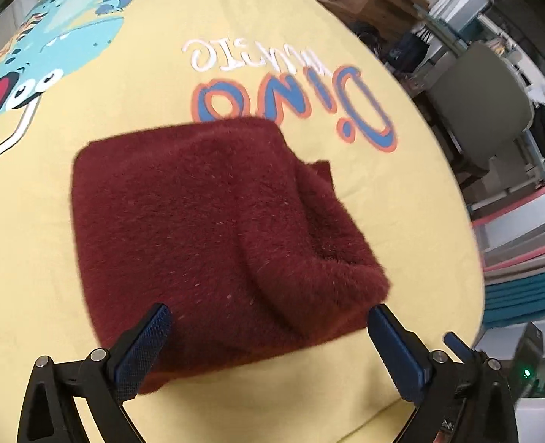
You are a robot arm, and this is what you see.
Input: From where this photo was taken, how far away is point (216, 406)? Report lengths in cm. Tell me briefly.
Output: The range from the camera to point (216, 406) is 16.1 centimetres.
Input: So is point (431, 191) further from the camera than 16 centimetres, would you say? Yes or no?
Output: yes
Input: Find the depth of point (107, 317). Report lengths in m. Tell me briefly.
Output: From the lens, point (107, 317) is about 0.122 metres away.
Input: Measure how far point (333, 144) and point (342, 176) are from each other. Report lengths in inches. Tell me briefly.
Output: As the crow flies, point (333, 144) to point (342, 176) is 1.9 inches.
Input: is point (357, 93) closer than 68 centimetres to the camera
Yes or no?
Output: yes
